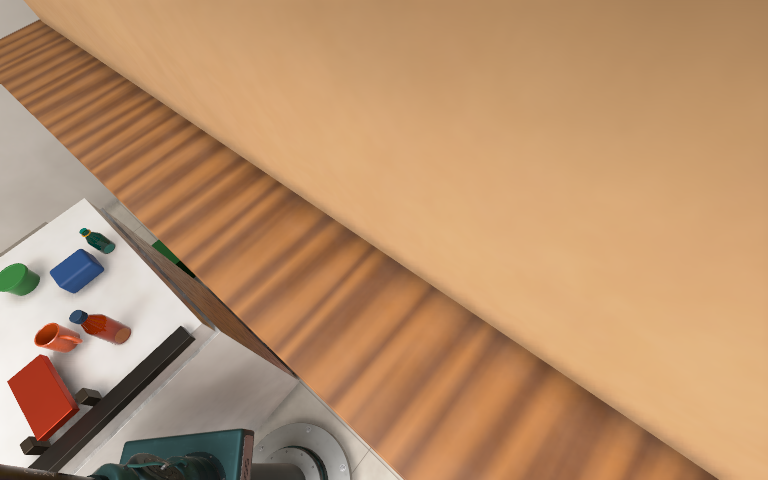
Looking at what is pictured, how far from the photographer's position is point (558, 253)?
0.246m

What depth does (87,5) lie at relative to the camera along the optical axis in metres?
0.571

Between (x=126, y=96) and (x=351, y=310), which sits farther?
(x=126, y=96)

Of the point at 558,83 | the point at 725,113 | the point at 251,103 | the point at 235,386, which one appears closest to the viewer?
the point at 725,113

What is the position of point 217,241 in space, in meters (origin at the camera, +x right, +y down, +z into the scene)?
(-0.238, 0.002, 0.521)

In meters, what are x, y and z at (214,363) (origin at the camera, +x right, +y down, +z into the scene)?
(-0.537, 0.392, 1.153)

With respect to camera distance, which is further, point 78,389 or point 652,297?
point 78,389

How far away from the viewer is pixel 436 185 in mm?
284

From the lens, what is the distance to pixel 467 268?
13.84 inches

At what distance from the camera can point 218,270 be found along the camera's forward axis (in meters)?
0.495

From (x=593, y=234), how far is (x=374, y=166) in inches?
7.33

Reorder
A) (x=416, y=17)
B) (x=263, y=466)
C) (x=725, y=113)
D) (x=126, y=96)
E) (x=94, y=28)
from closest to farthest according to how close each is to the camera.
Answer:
1. (x=725, y=113)
2. (x=416, y=17)
3. (x=94, y=28)
4. (x=126, y=96)
5. (x=263, y=466)

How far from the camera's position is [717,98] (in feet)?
0.420

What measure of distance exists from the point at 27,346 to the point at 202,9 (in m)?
1.237

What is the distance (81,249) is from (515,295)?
1.346 meters

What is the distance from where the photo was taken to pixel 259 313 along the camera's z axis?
454 mm

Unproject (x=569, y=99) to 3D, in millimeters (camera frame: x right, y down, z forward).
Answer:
(84, -63, 164)

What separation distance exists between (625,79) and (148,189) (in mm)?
656

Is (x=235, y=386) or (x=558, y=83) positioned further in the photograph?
(x=235, y=386)

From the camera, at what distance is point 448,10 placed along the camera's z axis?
172 millimetres

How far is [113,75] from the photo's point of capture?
78.6 cm

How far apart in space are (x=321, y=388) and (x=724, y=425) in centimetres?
34.3

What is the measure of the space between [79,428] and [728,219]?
1252mm
